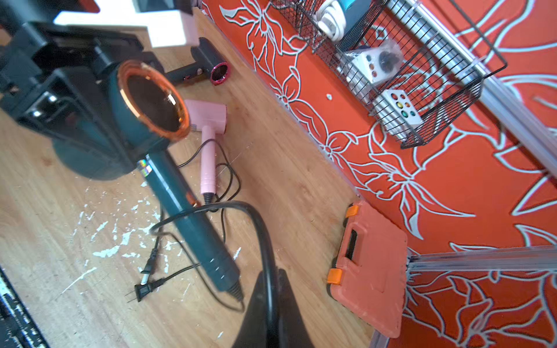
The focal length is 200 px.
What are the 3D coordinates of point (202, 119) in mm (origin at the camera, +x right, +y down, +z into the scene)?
(-175, -117, 489)

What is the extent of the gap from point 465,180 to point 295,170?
43.0 cm

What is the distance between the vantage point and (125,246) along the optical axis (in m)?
0.381

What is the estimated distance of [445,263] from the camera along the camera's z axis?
1.910 ft

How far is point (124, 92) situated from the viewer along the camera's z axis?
0.159 meters

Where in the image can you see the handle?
[193,223]

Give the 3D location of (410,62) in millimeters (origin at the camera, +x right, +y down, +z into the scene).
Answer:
(306, -221, 431)

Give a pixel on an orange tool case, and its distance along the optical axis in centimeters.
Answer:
(371,271), 49.8 centimeters

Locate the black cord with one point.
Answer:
[265, 241]

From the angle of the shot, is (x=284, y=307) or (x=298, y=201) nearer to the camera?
(x=284, y=307)

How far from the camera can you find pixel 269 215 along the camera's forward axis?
51.7 centimetres

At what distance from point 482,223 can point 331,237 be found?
384mm

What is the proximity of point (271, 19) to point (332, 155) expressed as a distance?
0.454 m

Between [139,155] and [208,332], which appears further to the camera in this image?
[208,332]

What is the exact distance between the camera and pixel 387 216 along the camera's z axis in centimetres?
67.9

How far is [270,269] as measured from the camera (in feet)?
0.250

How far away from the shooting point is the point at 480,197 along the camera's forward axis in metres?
0.483

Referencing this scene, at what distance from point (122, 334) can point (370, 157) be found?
69.6 centimetres

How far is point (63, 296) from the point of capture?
325mm

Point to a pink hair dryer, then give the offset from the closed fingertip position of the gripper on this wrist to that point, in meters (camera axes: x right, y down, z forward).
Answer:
(208, 121), offset (-0.163, -0.165, 0.399)
